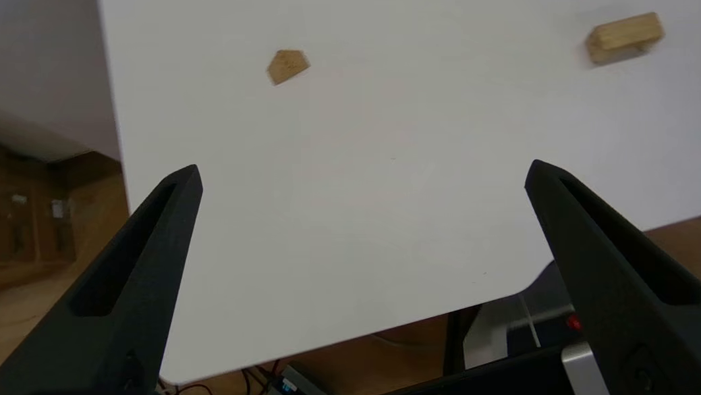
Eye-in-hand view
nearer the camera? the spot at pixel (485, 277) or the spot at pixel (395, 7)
The spot at pixel (485, 277).
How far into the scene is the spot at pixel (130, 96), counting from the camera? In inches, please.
21.2 inches.
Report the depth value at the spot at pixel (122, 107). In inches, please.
21.1 inches.
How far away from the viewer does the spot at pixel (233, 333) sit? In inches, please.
18.3 inches.
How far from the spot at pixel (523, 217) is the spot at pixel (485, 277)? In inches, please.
2.9 inches.
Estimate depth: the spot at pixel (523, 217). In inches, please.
17.9 inches.
